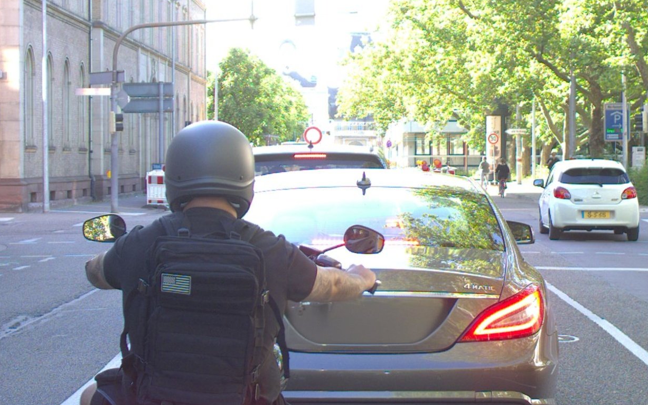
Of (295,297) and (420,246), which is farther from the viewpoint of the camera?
(420,246)

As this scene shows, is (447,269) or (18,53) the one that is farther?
(18,53)

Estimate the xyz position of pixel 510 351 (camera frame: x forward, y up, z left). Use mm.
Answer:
(7985, -656, -825)

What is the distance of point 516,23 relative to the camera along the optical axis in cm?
7000

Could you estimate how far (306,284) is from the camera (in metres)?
5.10

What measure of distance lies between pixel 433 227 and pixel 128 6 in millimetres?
56546

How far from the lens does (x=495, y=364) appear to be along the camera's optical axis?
7951mm

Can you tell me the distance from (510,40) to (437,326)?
6535 centimetres

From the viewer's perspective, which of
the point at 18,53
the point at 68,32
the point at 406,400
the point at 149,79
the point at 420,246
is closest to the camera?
the point at 406,400

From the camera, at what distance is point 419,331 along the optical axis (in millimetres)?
8014

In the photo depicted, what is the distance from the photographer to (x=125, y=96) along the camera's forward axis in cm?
6362

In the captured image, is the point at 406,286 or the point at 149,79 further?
the point at 149,79

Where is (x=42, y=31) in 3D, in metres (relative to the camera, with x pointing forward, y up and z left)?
(49.54, 4.63, 7.68)

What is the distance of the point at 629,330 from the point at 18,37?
3481 cm

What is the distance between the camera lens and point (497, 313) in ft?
26.4

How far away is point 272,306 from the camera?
487 centimetres

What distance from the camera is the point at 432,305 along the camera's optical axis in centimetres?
798

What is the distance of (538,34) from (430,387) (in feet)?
215

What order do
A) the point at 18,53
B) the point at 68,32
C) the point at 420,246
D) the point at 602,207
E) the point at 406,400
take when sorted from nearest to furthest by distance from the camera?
the point at 406,400 → the point at 420,246 → the point at 602,207 → the point at 18,53 → the point at 68,32

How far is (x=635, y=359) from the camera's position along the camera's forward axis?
44.9ft

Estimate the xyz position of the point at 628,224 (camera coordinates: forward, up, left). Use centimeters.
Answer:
(3188, -38, -539)

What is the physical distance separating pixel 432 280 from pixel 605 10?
1939 inches

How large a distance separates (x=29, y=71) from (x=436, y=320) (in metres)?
41.6
